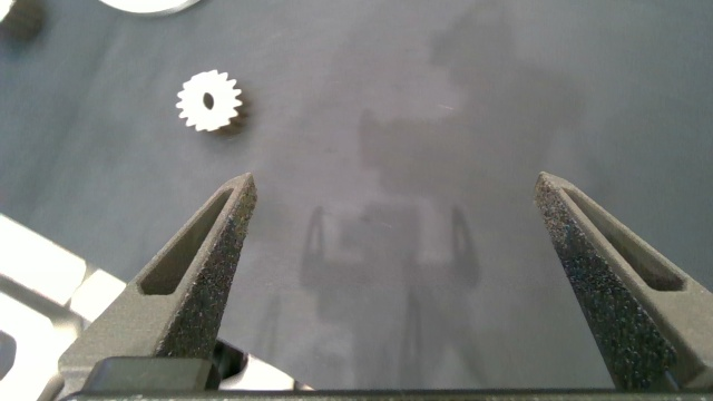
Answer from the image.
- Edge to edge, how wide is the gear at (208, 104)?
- Looks like 46 millimeters.
